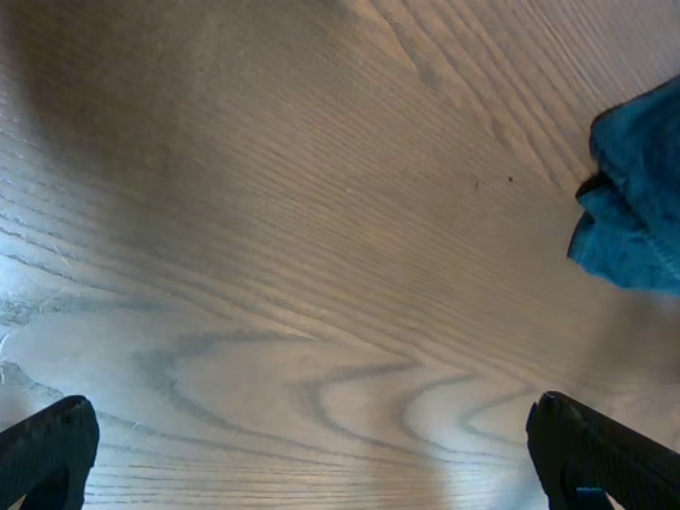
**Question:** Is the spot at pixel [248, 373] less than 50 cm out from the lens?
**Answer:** Yes.

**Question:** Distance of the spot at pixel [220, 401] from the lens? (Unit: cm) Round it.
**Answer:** The depth is 28 cm.

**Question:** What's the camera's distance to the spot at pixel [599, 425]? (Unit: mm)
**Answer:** Maybe 78 mm.

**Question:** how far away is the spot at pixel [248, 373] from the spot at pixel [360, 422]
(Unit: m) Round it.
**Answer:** Around 0.12 m.

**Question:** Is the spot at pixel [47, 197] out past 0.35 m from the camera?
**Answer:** No.

